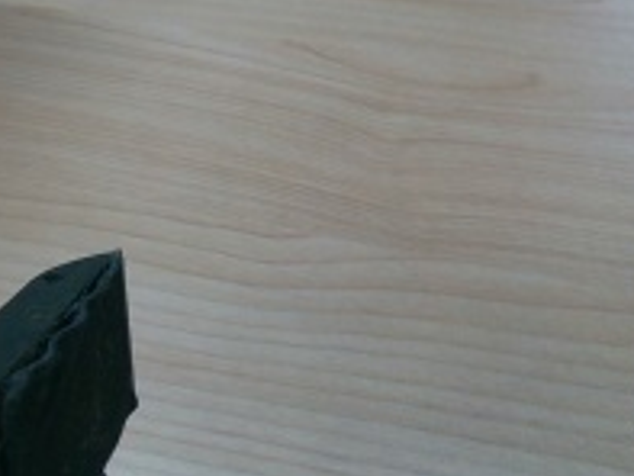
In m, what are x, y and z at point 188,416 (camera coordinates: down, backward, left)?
(0.045, -0.176, 0.032)

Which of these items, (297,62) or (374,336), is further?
(297,62)

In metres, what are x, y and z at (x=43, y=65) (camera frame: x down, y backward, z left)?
(-0.067, -0.273, 0.106)

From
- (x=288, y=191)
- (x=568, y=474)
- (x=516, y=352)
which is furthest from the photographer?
(x=288, y=191)

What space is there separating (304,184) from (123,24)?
0.395 feet

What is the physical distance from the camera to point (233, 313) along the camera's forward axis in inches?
7.73

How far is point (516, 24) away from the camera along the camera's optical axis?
0.286 meters

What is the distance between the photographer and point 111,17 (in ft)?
0.959

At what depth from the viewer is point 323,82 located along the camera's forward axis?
26.3 cm

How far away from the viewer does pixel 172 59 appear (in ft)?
0.896

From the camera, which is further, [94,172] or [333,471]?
[94,172]

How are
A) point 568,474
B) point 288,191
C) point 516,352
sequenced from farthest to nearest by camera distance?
point 288,191, point 516,352, point 568,474

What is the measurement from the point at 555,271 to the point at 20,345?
165 millimetres

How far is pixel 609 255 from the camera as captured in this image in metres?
0.207

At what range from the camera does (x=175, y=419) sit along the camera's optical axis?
17.6 cm

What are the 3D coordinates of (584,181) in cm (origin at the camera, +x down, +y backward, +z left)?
(-1.8, -22.7, -8.7)

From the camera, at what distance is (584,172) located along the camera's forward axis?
230 mm

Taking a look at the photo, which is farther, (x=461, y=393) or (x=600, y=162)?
(x=600, y=162)

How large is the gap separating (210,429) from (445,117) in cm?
13.7

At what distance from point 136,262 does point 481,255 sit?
10.2 cm

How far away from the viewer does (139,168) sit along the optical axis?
0.769 ft

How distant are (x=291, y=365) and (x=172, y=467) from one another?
0.129 feet

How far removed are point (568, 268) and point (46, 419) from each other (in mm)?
167
